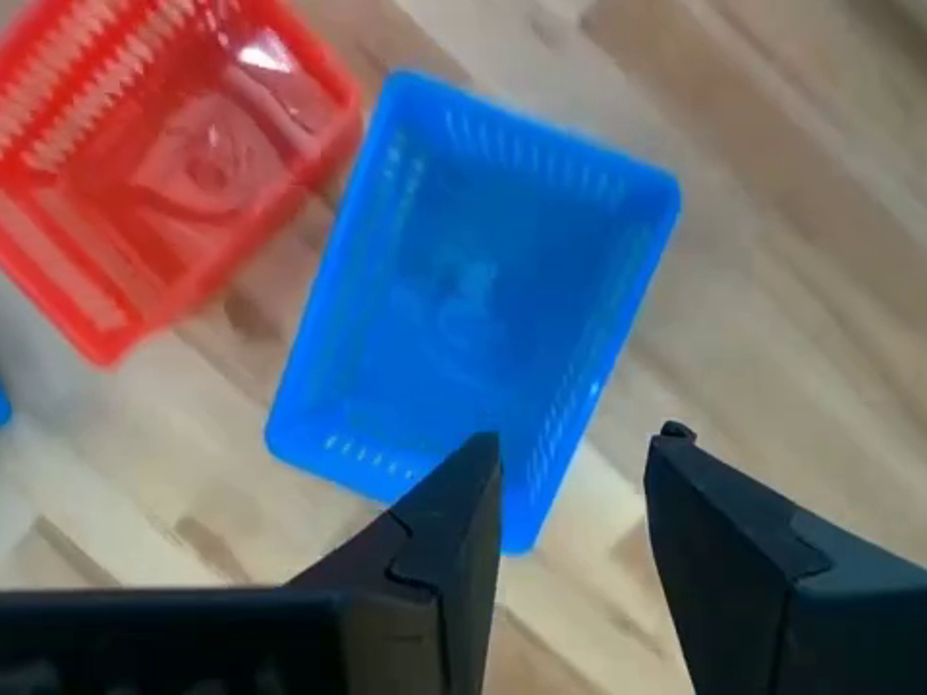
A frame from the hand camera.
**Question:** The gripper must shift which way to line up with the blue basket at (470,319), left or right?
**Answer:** Left

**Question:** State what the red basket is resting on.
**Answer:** The red basket is on a wooden surface.

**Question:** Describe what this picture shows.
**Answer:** A black gripper is held above a wooden surface with a blue plastic basket and a red plastic basket on it, and a bit of something blue shows at the left edge.

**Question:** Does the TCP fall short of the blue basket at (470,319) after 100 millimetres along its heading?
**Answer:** Yes

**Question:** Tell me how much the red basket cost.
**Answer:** Can't tell from the photo.

